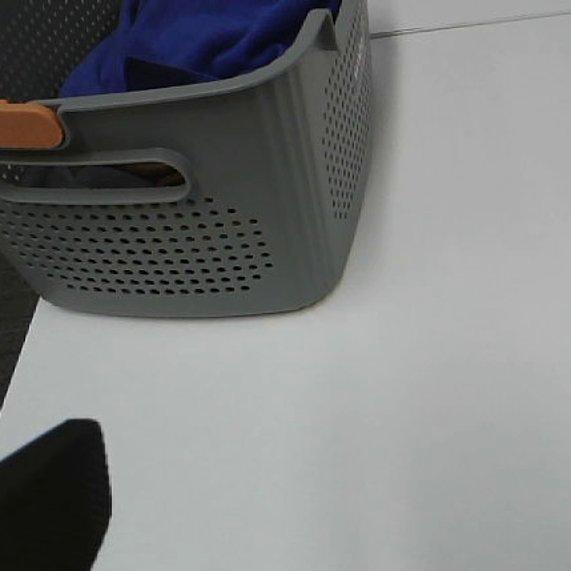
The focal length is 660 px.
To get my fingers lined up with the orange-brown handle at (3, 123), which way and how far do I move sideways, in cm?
17.3 centimetres to the left.
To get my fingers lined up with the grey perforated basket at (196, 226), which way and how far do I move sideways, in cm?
9.6 centimetres to the left.
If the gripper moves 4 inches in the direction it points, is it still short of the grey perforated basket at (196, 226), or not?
Yes.
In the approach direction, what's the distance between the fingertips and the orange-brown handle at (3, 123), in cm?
Something like 23.0 centimetres.
